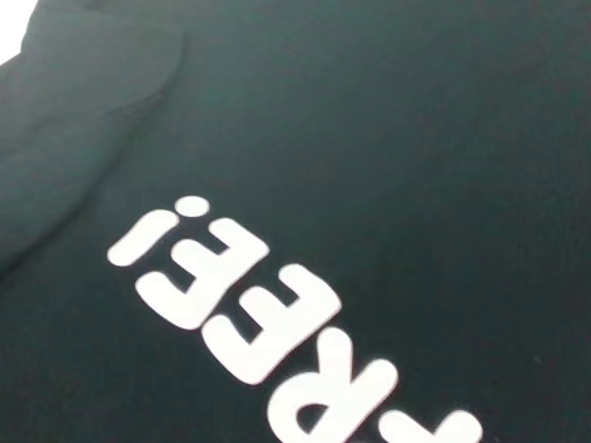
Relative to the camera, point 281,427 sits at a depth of 29.7 centimetres.
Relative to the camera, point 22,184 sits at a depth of 37.9 centimetres.
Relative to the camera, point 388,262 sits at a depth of 33.5 centimetres.
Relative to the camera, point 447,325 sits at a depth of 31.5 centimetres.
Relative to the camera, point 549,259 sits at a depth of 32.8 centimetres.
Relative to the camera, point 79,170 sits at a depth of 38.0 centimetres.
